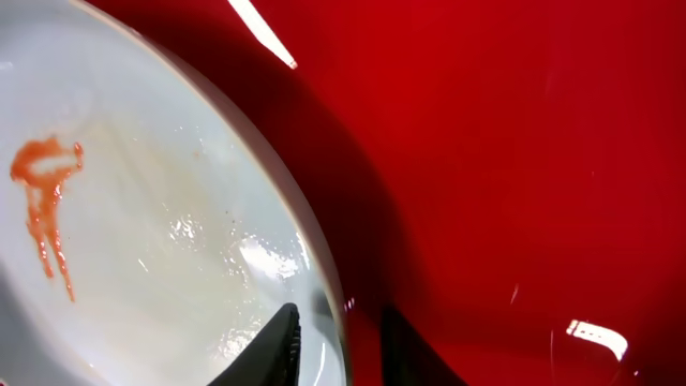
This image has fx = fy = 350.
Point to the plate.
(140, 214)
